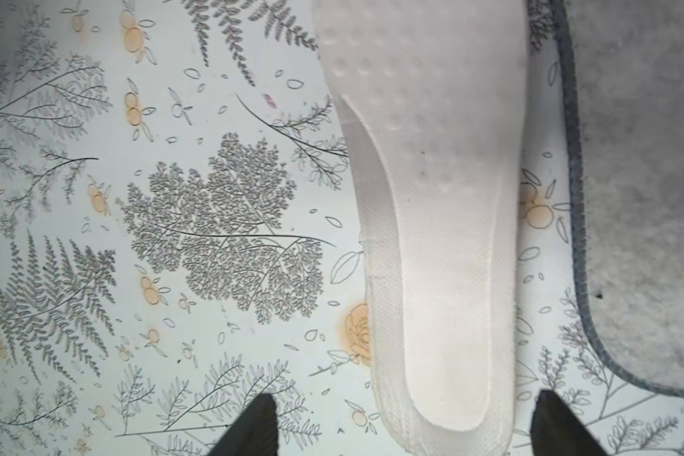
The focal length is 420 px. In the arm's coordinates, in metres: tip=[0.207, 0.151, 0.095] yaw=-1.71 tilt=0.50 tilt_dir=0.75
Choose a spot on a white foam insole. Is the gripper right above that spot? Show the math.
White foam insole: pixel (418, 54)
Going straight down, the gripper lands at: (482, 280)
Offset right in the picture ≈ -0.028 m
Offset up in the picture ≈ 0.081 m
Picture right, in the arm's axes = (cos(yaw), sin(yaw)) = (cos(-1.71), sin(-1.71)) = (-0.139, -0.990)
Picture up, in the arm's axes = (-sin(yaw), cos(yaw)) = (0.990, -0.139)
Move = offset right × picture right + offset up × picture up = -0.028 × (-0.139, -0.990) + 0.081 × (0.990, -0.139) = (0.084, 0.016) m
New position = tip + move = (0.207, 0.151) + (0.084, 0.016) = (0.291, 0.167) m
Length of the move = √(0.084² + 0.016²) = 0.086 m
Lined up (within 0.02 m)? 0.086 ≥ 0.02, so no
